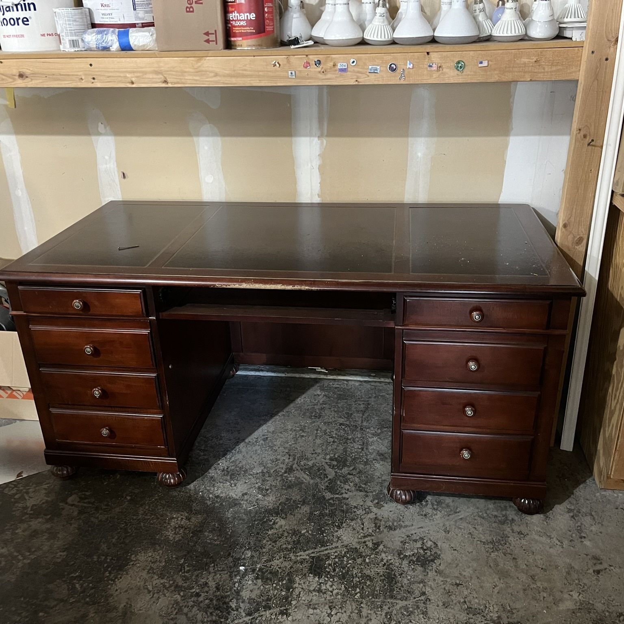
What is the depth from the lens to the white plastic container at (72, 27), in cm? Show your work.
Opposite edges: (72, 7), (72, 51)
True size parallel to the image plane ≈ 13.6 cm
Size in the image = 51 - 7 = 44 px
Focal length ≈ 600 px
Depth = focal length × true size / size in the image = 600 × 13.6 / 44 = 185.5 cm
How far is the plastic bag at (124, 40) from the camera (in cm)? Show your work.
Opposite edges: (82, 40), (156, 39)
True size parallel to the image plane ≈ 22.3 cm
Size in the image = √((156 - 82)² + (40 - 39)²) = 74 px
Depth = focal length × true size / size in the image = 600 × 22.3 / 74 = 180.8 cm
